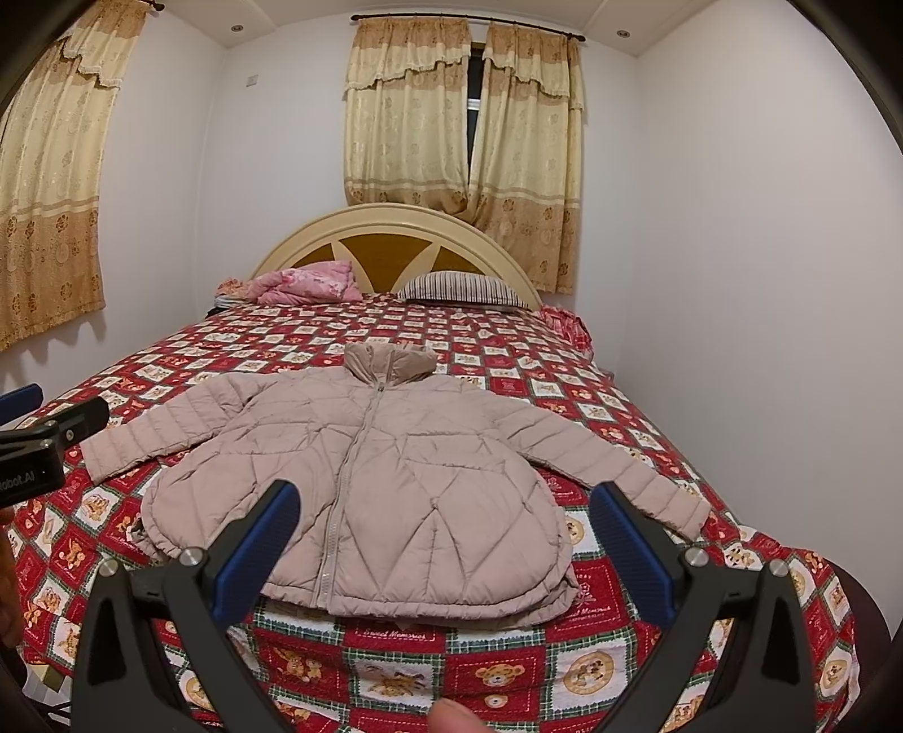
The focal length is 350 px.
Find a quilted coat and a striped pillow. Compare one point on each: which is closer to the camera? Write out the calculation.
Quilted coat: at (428, 515), depth ≈ 28.9 cm
Striped pillow: at (446, 286), depth ≈ 156.2 cm
Compare the depths: 28.9 < 156.2
Answer: quilted coat
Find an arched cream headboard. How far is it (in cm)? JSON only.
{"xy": [390, 243], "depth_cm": 176.9}
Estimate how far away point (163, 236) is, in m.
1.390
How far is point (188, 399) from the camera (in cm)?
48.7
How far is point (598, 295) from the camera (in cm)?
191.0
